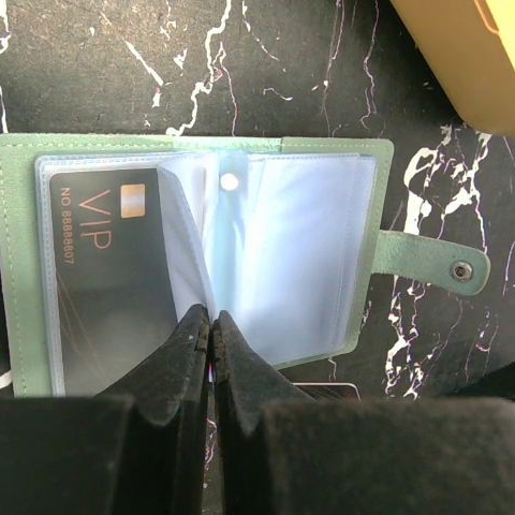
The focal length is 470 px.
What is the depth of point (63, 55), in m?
0.140
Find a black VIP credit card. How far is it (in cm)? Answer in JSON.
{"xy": [116, 303], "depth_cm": 16.5}
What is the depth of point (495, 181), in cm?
24.5
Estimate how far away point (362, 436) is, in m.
0.032
